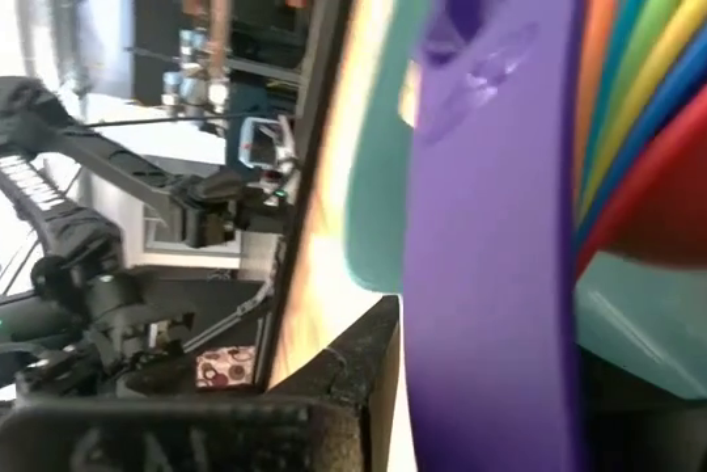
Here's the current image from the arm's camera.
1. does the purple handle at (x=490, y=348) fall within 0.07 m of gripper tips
yes
